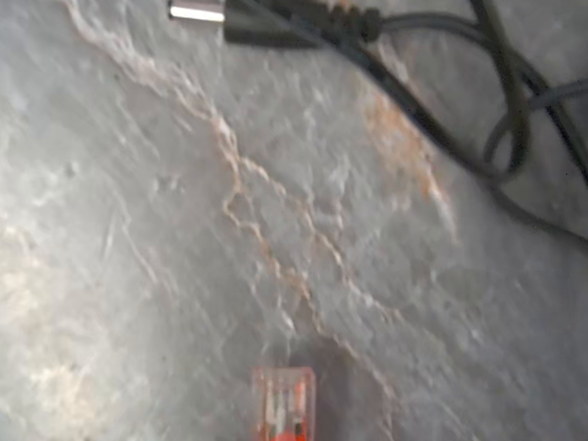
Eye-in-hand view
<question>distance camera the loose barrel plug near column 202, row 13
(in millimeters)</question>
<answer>about 84 millimeters</answer>
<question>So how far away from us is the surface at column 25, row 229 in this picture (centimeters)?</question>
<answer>about 8.5 centimeters</answer>
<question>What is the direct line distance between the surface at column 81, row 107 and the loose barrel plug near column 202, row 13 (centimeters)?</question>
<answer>about 2.7 centimeters</answer>
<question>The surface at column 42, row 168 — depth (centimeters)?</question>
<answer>about 8.5 centimeters</answer>
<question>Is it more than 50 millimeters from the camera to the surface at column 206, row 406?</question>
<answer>yes</answer>
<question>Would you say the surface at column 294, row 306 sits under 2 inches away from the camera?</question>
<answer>no</answer>
